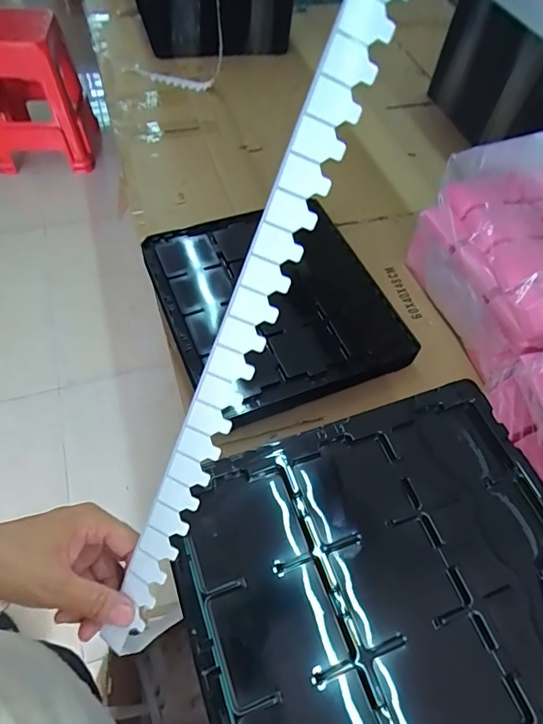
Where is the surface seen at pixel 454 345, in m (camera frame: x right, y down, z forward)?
(0.306, -0.028, 0.778)

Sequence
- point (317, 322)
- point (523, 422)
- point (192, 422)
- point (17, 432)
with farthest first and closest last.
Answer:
point (17, 432)
point (317, 322)
point (523, 422)
point (192, 422)

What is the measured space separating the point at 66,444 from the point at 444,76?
5.086ft

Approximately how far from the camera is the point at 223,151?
1062mm

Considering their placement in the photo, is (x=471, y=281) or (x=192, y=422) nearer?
(x=192, y=422)

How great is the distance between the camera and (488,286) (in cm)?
69.3

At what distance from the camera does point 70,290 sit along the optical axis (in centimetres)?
153.2

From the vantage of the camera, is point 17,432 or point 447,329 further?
point 17,432

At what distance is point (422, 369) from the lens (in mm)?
740

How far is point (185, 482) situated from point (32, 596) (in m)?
0.127

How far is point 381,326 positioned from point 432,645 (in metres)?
0.437

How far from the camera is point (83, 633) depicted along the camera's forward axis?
1.101 ft

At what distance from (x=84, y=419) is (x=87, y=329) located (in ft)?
1.125

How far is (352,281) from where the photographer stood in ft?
2.585

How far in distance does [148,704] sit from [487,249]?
1.062 metres

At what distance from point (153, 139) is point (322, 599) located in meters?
1.005

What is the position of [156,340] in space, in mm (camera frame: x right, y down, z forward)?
(-390, -71, 1573)

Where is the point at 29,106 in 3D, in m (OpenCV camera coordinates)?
(-0.983, -1.040, 1.895)

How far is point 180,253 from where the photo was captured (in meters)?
0.765

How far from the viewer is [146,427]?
64.95 inches

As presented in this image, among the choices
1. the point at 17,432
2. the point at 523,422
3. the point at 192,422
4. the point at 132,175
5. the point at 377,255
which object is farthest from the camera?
the point at 17,432

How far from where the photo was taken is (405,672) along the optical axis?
557mm

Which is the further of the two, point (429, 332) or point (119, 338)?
point (119, 338)
